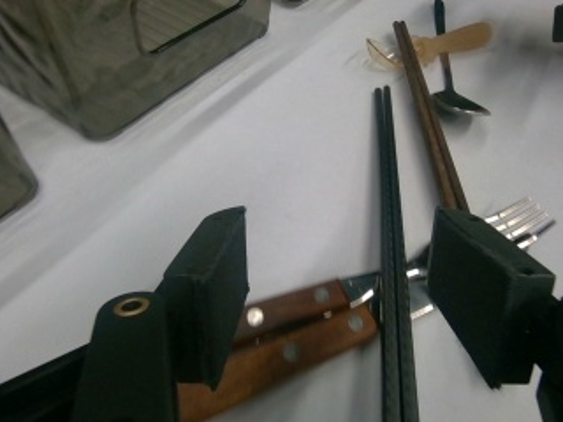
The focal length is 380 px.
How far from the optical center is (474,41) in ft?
0.928

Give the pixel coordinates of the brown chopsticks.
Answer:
[430, 123]

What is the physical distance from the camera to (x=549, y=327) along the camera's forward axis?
0.065 meters

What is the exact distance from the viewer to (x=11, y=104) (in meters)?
0.198

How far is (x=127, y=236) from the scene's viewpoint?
163 mm

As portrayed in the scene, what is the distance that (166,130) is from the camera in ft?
0.658

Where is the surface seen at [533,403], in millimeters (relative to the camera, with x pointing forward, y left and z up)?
(141, -98, -75)

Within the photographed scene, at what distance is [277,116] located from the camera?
218mm

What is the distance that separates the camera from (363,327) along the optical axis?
14.2cm

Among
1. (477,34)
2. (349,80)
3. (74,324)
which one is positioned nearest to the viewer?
(74,324)

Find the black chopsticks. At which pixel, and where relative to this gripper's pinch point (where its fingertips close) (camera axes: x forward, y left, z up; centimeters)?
[389, 238], offset (5.9, -3.3, -0.5)

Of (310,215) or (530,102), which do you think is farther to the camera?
(530,102)

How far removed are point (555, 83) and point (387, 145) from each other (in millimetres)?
180

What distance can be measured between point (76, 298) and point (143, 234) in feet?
0.112

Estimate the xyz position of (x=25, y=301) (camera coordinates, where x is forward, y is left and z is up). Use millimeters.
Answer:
(143, 92, -33)

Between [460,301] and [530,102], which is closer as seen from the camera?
[460,301]

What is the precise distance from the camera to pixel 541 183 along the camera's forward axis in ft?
0.704

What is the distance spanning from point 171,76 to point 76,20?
0.062m
